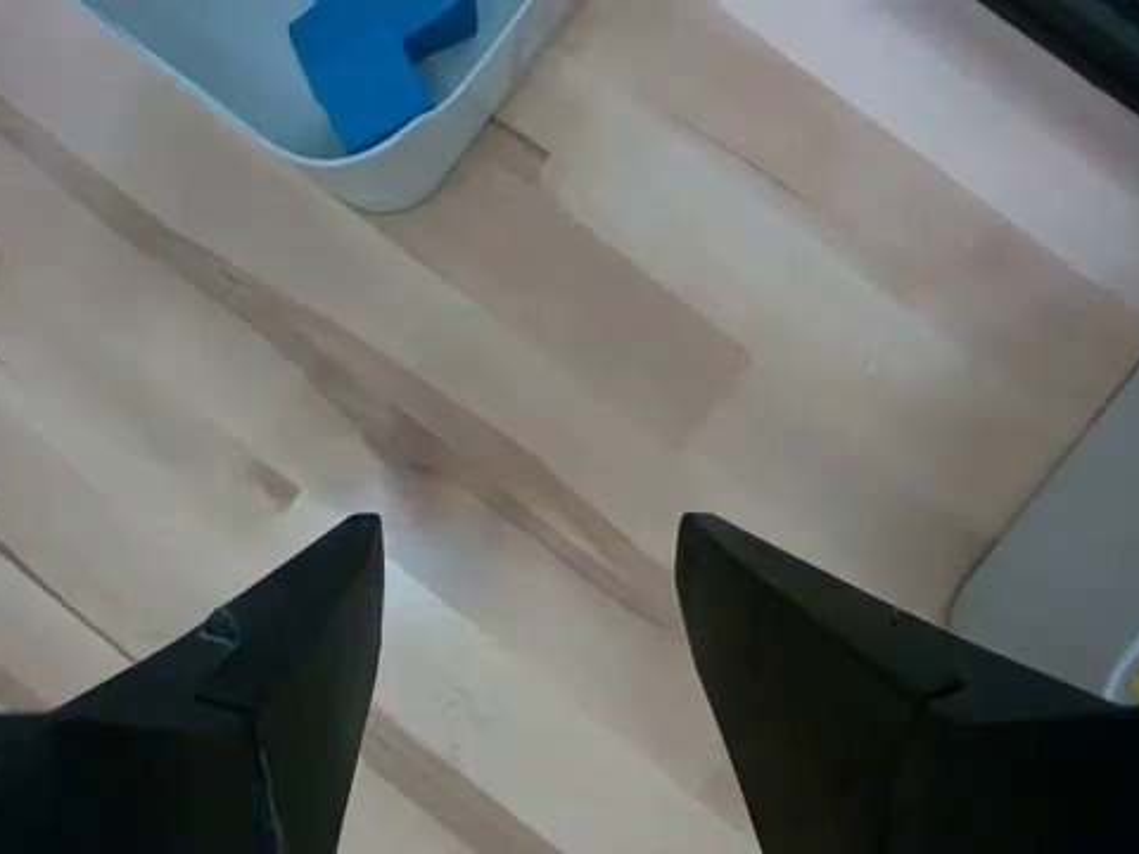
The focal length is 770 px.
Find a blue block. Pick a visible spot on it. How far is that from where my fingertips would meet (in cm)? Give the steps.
Where the fingertips would meet: at (550, 554), depth: about 10.9 cm
Blue block: at (354, 62), depth: about 23.6 cm
Forward = object depth - fingertip depth = 23.6 - 10.9 = 12.7 cm
Right of the fingertips: about -4.8 cm
Down from the fingertips: about -12.9 cm
Straight-line distance = sqrt(forward^2 + right^2 + down^2) = sqrt(12.7^2 + (-4.8)^2 + (-12.9)^2) = 18.7 cm
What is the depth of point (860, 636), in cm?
7.0
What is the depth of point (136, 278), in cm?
27.4
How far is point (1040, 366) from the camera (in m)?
0.256
